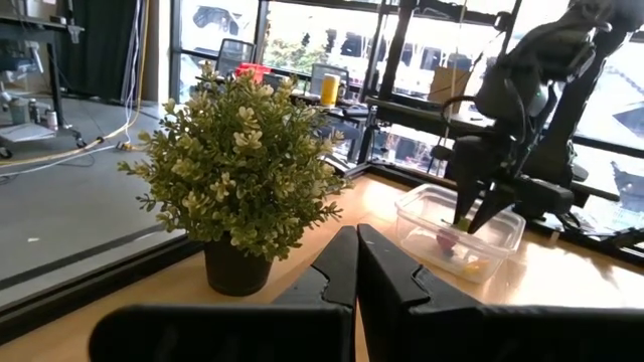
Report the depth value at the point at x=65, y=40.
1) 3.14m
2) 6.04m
1
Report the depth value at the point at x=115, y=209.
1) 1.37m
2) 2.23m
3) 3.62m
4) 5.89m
2
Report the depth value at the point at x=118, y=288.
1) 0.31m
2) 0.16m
1
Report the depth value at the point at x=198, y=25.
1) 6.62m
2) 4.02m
2
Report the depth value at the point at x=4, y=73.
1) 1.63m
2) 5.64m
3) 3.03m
3
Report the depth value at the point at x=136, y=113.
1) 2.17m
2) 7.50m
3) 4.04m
3
